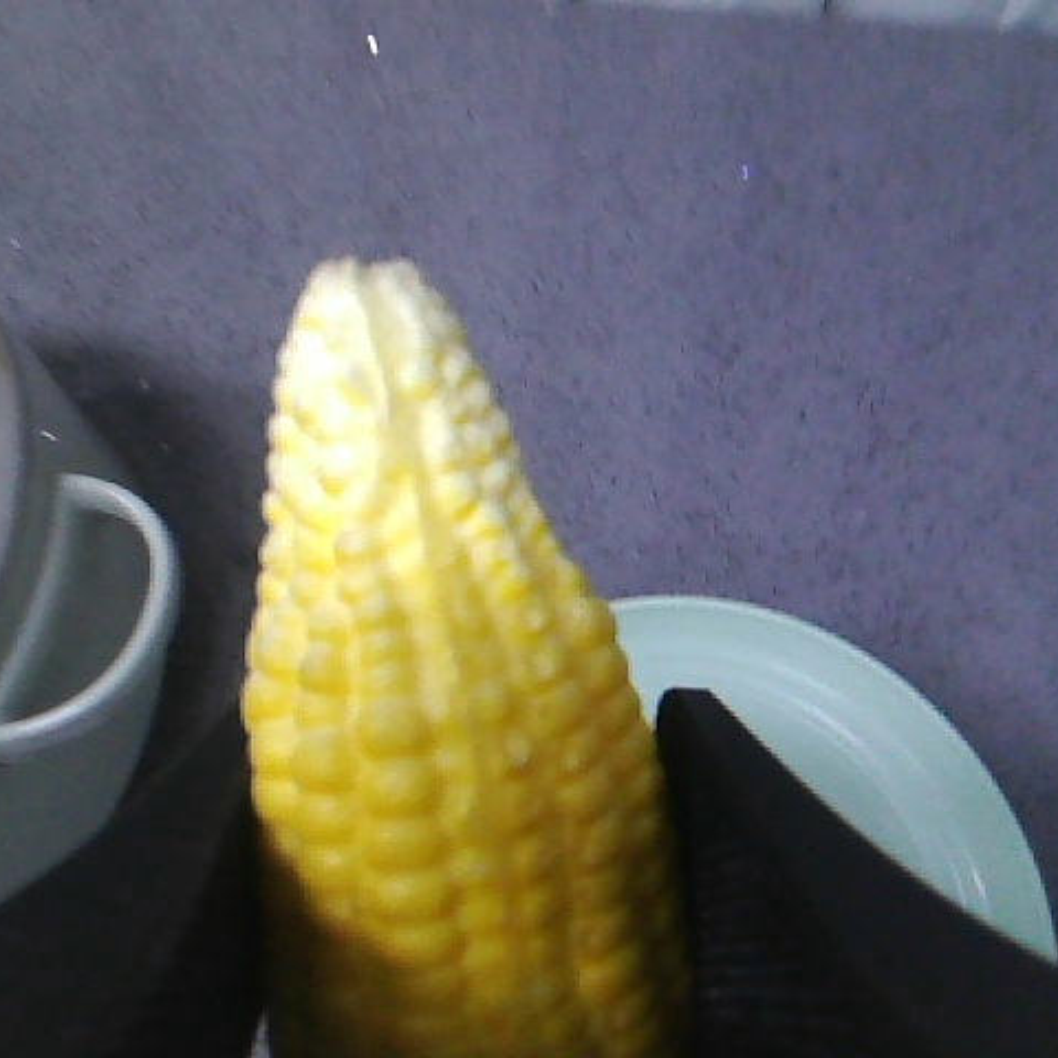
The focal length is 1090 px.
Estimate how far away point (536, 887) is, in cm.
7.8
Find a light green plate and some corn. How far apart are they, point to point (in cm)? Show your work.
Light green plate: pixel (834, 715), depth ≈ 34.0 cm
Corn: pixel (472, 891), depth ≈ 8.6 cm
Gap in the image plane ≈ 11.5 cm
Depth gap = 34.0 - 8.6 = 25.4 cm
Distance = √(gap in the image plane² + depth gap²) = √(11.5² + 25.4²) = 27.9 cm
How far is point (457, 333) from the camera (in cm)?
10.2
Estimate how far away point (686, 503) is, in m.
0.395
